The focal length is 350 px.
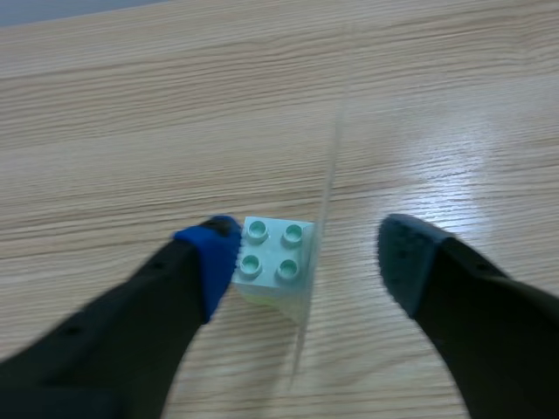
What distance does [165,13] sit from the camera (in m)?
0.310

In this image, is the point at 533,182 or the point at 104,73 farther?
the point at 104,73

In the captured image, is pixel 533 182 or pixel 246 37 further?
pixel 246 37

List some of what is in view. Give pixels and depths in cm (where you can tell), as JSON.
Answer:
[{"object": "pale green block", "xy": [272, 257], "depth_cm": 15.2}, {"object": "clear sheet", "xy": [320, 235]}]

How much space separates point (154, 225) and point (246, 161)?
7.1cm

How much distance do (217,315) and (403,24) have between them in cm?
25.5

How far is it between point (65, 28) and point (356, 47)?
27.2 cm

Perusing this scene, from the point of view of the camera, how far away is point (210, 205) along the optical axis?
8.38 inches

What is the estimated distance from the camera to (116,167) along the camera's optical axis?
23.5cm

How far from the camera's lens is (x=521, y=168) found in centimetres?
19.9

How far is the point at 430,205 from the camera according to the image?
0.196 metres

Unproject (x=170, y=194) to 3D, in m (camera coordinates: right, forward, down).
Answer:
(-0.072, 0.220, -0.014)

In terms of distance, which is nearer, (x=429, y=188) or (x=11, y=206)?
(x=429, y=188)

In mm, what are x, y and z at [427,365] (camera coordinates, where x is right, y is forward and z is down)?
(68, 159, 70)

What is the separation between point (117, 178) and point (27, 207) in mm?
64

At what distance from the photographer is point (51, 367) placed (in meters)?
0.061

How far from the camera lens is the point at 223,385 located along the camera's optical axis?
167 millimetres

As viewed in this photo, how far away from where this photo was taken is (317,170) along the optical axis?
21.5 cm
